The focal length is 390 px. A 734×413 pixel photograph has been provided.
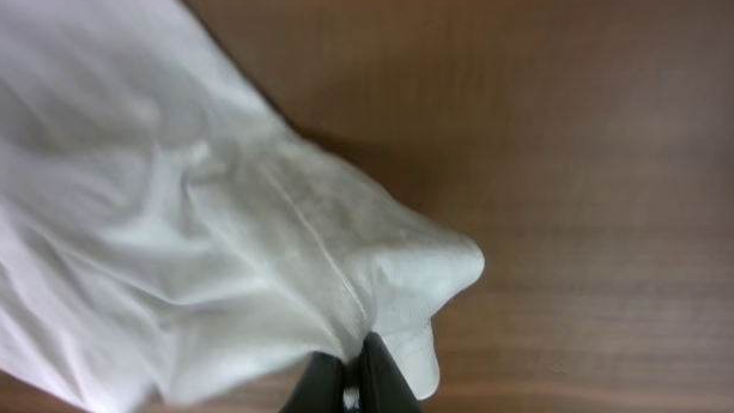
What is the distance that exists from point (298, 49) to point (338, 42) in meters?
0.021

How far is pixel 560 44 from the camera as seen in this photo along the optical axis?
0.633 ft

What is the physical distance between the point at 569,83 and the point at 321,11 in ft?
0.430

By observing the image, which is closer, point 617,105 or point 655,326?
point 617,105

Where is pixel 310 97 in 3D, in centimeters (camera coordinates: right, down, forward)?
(-3.0, -5.9, 20.9)

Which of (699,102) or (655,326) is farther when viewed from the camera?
(655,326)

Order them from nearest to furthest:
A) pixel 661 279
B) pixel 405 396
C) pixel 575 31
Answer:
1. pixel 405 396
2. pixel 575 31
3. pixel 661 279

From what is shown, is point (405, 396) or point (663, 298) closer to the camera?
point (405, 396)

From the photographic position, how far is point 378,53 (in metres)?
0.201

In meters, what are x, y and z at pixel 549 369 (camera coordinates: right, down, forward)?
(0.108, 0.097, 0.232)

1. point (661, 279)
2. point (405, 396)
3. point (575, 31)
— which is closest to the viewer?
point (405, 396)

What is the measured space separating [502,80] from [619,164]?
0.075 meters

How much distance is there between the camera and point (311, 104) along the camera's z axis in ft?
0.689

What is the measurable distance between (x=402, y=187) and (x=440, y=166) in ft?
0.075

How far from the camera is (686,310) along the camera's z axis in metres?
0.217

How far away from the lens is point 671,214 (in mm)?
206

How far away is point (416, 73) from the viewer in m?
0.202

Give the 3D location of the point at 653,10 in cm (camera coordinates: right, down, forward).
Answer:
(13.6, -9.3, 18.6)

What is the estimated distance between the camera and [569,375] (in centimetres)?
23.2

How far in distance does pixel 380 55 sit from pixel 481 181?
0.086 m

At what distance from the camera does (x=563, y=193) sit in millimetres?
209

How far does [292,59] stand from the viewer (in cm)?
20.5

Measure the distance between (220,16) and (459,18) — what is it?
0.125 m
